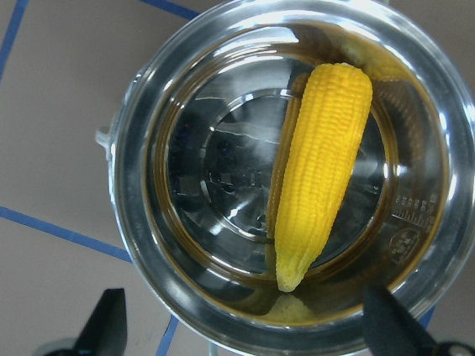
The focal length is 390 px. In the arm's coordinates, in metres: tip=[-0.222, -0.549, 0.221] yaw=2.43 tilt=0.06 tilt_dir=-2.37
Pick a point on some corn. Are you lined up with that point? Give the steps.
Corn: pixel (336, 102)
Spot straight below the gripper: (224, 211)
Error right in the picture ≈ 0.080 m
Error up in the picture ≈ 0.090 m
Picture right, in the arm's axes = (cos(yaw), sin(yaw)) = (cos(2.43), sin(2.43)) = (-0.757, 0.653)
Picture up, in the arm's axes = (-sin(yaw), cos(yaw)) = (-0.653, -0.757)
Move = error right × picture right + error up × picture up = 0.080 × (-0.757, 0.653) + 0.090 × (-0.653, -0.757) = (-0.119, -0.016) m
New position = tip + move = (-0.222, -0.549) + (-0.119, -0.016) = (-0.341, -0.565) m
Distance to move = √((-0.119)² + (-0.016)²) = 0.120 m
Lined up (within 0.02 m)? 0.120 ≥ 0.02, so no
